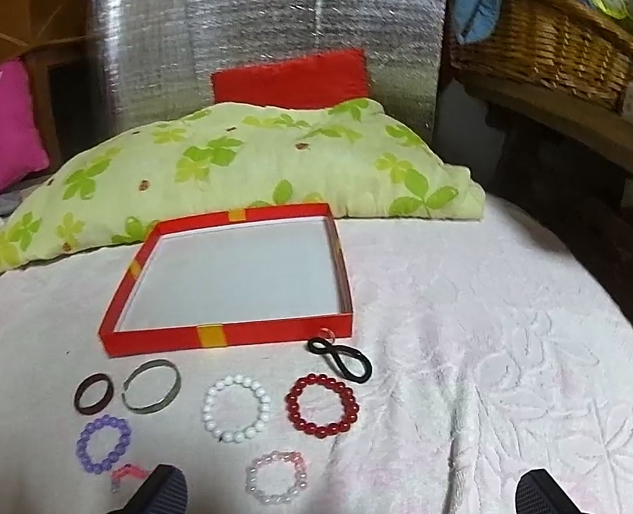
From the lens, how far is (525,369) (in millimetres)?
347

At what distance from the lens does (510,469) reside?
25.4cm

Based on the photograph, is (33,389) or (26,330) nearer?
(33,389)

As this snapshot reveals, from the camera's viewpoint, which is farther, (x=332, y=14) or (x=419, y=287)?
(x=332, y=14)

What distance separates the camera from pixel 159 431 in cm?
29.6

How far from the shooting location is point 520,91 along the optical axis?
668 millimetres

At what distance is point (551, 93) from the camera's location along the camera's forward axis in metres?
0.56

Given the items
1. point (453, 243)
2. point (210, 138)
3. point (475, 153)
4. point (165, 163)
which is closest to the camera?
point (453, 243)

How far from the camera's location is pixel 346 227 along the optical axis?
0.60m

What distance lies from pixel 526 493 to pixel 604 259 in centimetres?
91.4

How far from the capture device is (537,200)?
110.2 centimetres

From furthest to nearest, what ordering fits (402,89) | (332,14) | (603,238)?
1. (402,89)
2. (332,14)
3. (603,238)

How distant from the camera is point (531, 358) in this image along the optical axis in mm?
360

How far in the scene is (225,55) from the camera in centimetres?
102.0

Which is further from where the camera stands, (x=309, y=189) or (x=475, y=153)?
(x=475, y=153)

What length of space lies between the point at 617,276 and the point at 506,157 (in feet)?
1.80

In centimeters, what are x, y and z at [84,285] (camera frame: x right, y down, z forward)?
(-33.9, 2.2, 51.2)

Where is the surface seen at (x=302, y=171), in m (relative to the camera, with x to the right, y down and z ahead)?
(-0.022, -0.131, 0.600)

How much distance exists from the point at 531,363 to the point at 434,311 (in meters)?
0.12

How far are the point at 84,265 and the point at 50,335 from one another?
0.17 meters

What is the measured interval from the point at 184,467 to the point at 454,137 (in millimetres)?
1130

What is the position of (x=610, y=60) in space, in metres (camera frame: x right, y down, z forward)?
(0.541, -0.434, 0.552)

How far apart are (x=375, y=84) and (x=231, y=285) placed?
0.83m
